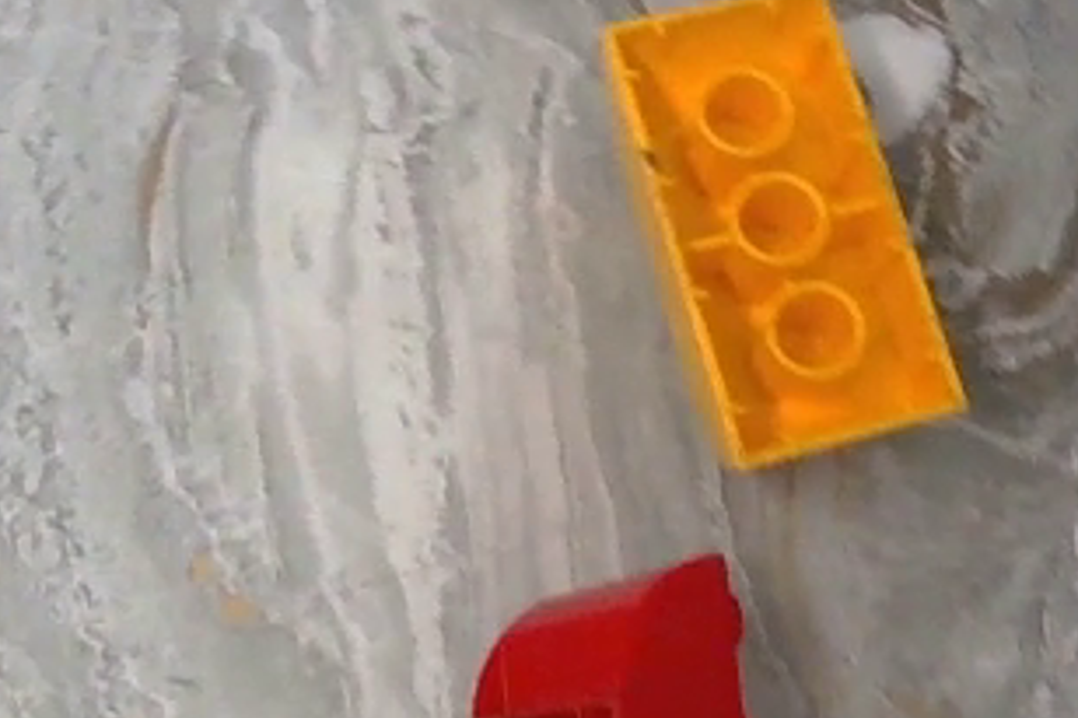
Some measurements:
### If the robot turned its wrist camera as little as possible so that the long yellow-orange brick at pixel (x=782, y=218) ended up dead centre, would it turn right or left?
right

### To slide the long yellow-orange brick at pixel (x=782, y=218) toward the centre of the photo, which side of it should you push on, left or right?
right

